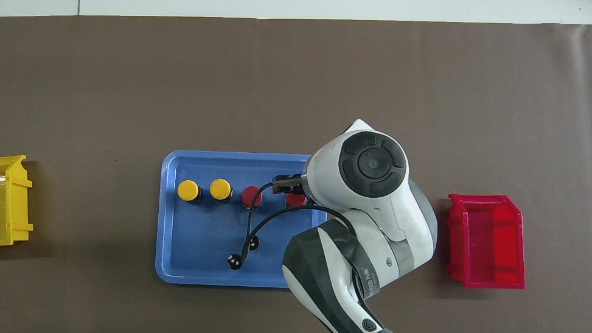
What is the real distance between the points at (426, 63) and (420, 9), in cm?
12.5
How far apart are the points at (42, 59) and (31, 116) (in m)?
0.125
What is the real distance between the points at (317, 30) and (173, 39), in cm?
31.0
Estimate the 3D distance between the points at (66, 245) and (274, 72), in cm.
55.8
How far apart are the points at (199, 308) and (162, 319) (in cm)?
7.8
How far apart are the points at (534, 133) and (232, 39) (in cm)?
66.8
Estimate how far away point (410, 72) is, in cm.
88.6
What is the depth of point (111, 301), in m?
0.839
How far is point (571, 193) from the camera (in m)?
0.854
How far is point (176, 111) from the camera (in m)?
0.880
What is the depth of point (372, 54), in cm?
88.9
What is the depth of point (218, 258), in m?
0.842
